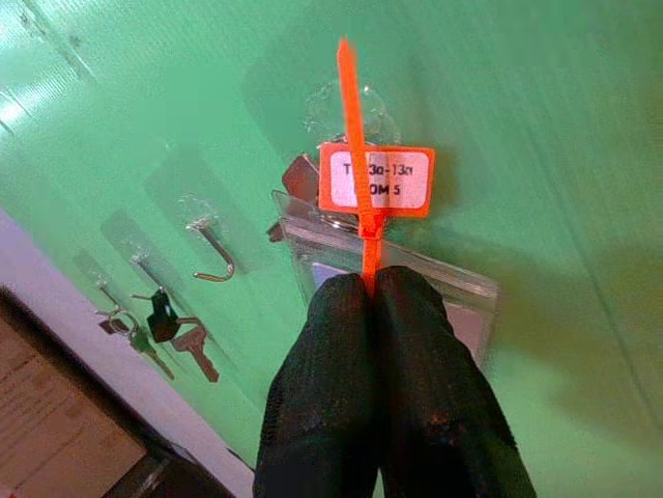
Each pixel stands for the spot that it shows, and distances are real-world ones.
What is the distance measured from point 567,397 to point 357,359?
0.255 ft

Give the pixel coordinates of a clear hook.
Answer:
(372, 107)

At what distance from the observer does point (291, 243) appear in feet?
0.436

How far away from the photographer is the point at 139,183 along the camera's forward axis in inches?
7.11

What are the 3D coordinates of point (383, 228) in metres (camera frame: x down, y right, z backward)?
(-0.004, 0.013, -0.102)

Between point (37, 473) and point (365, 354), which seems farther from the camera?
point (37, 473)

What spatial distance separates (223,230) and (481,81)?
0.115m

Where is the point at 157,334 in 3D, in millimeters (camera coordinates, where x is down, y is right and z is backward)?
(51, -99, -239)

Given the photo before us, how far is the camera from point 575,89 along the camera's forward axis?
0.069 metres

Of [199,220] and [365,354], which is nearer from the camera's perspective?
[365,354]

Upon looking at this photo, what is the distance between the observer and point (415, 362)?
6.8cm

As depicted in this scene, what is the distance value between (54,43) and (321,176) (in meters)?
0.126

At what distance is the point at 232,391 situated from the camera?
0.953 ft

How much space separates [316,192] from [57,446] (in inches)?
32.23

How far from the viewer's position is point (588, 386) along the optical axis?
0.351ft

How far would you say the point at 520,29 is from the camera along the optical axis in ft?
0.225

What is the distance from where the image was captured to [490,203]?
3.55 inches

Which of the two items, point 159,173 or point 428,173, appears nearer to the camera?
point 428,173
